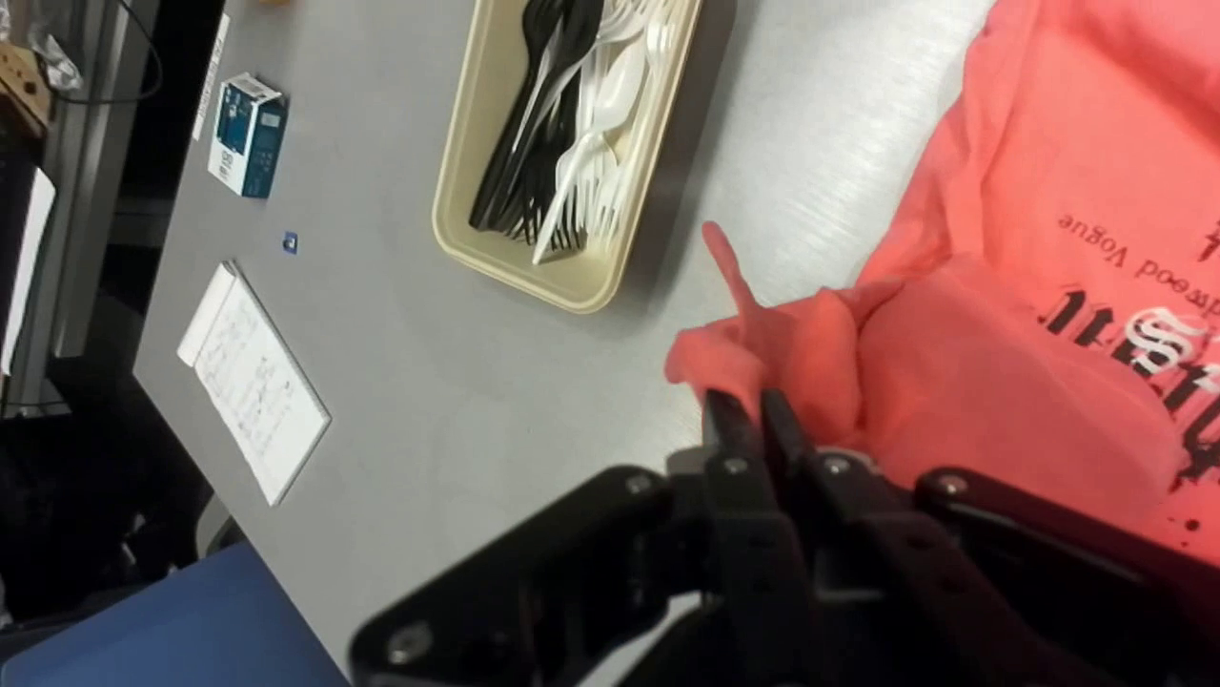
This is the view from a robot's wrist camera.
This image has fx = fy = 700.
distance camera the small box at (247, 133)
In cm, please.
61.5 cm

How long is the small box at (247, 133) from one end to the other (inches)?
4.0 in

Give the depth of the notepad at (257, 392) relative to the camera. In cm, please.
68.1 cm

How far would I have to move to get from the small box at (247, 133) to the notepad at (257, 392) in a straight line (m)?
0.243 m

